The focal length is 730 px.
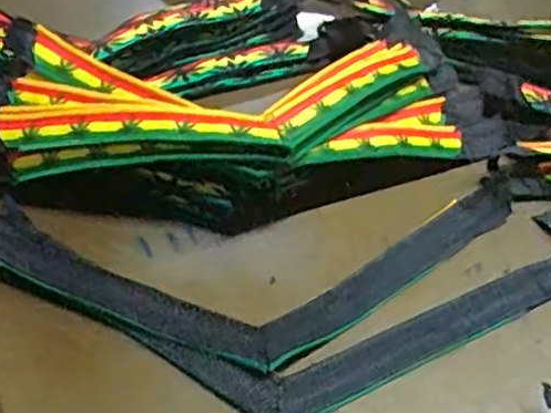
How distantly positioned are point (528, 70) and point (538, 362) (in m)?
0.275

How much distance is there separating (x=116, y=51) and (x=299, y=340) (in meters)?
0.252

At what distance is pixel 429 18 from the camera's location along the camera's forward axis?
0.575 meters

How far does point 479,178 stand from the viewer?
49.9 cm

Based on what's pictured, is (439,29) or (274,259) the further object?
(439,29)

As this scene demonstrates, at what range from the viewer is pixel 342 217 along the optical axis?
46.7cm

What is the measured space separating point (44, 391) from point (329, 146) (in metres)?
0.219

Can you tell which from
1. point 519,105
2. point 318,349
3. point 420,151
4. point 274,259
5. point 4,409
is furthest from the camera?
point 519,105

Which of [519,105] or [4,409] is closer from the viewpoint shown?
[4,409]

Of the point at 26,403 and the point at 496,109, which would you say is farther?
the point at 496,109

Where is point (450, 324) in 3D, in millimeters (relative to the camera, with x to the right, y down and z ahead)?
(98, 67, 412)

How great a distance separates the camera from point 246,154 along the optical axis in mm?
410

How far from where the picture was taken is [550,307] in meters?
0.429

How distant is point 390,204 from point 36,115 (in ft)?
0.762

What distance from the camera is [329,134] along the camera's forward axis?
0.455 meters

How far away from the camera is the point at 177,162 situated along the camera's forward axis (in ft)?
1.373

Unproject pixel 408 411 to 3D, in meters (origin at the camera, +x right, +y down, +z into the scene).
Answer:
(0.068, 0.104, 0.371)

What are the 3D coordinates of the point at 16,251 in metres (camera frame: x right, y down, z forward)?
(-0.149, 0.026, 0.410)

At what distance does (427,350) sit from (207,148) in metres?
0.165

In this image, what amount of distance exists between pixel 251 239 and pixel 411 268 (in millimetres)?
99

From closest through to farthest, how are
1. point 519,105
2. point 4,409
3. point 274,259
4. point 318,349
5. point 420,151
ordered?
point 4,409, point 318,349, point 274,259, point 420,151, point 519,105

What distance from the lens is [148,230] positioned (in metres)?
0.448

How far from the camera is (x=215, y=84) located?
21.72 inches
